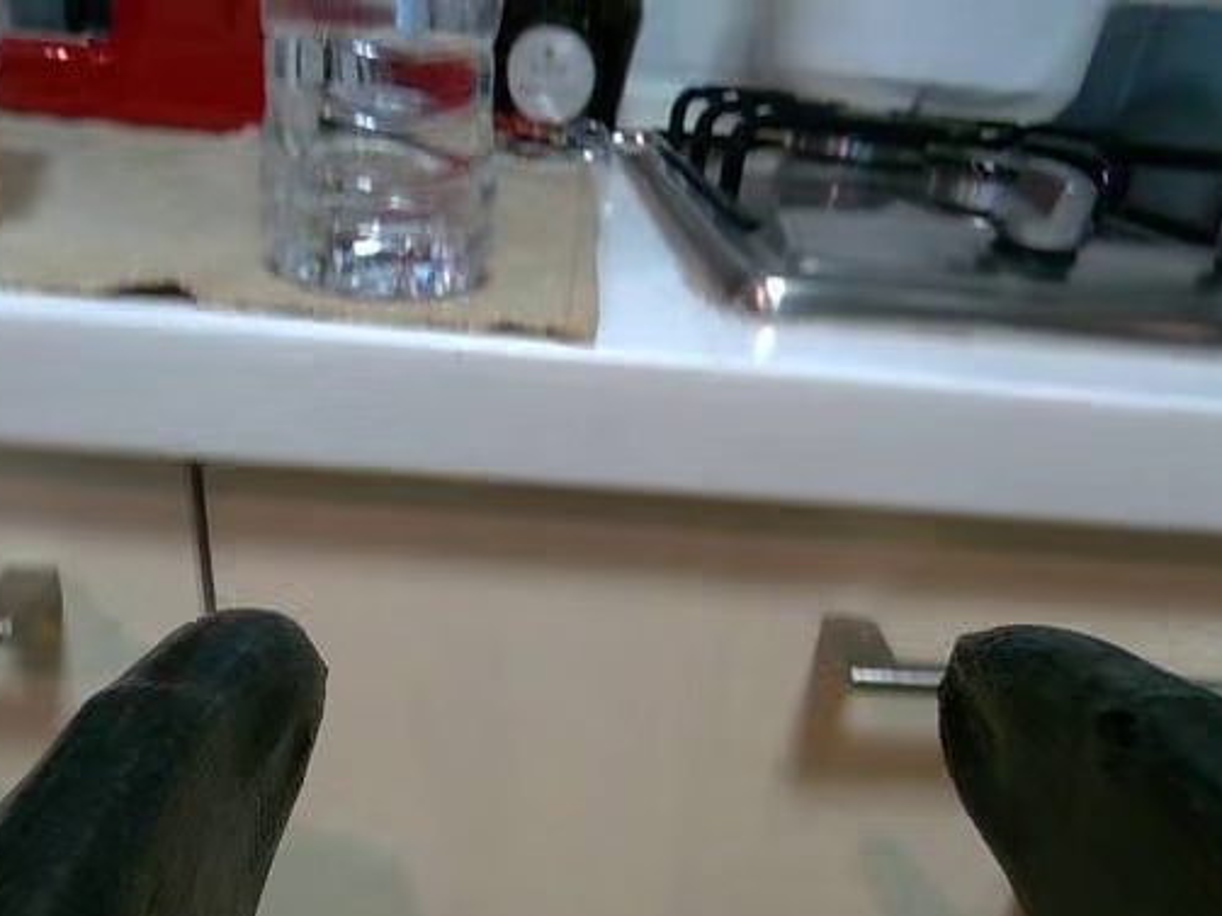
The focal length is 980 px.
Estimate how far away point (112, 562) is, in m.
0.277
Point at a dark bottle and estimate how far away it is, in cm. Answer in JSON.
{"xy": [564, 49], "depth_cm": 60.6}
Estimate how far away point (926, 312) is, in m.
0.283
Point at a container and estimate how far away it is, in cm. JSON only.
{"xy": [377, 83], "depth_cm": 23.3}
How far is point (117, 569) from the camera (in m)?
0.278
